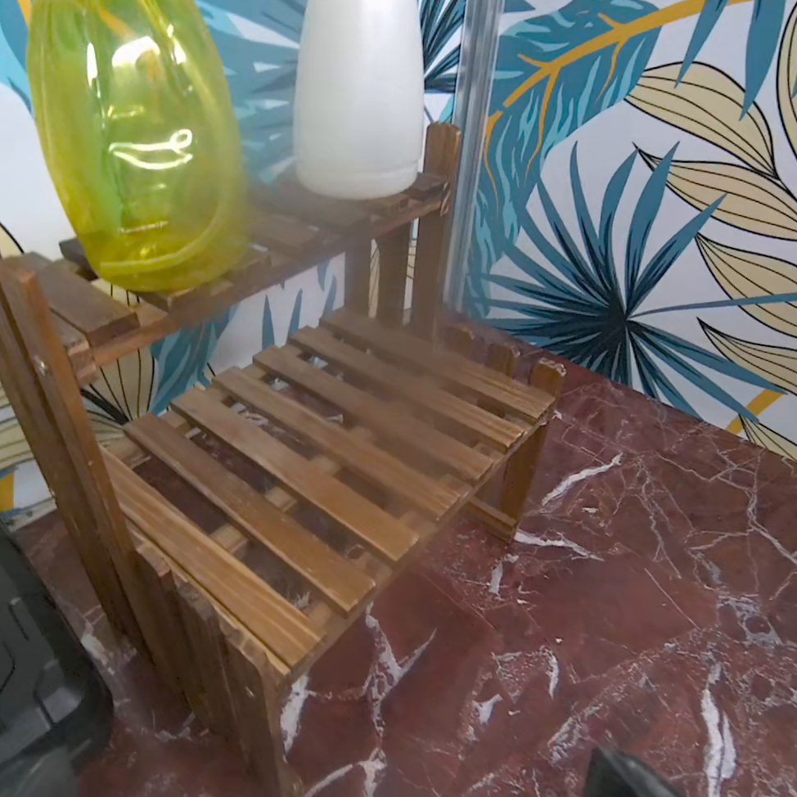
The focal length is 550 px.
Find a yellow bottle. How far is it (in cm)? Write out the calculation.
Position in the image: (134, 116)
Endpoints: (44, 151), (231, 103)
Apparent size = √((231 − 44)² + (151 − 103)²) = 193 px
Physical size ≈ 7.9 cm
Distance = focal length × physical size ÷ apparent size = 550 × 7.9 ÷ 193 = 22.5 cm
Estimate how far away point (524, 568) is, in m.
0.491
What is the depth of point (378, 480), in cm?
35.0
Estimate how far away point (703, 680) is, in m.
0.415
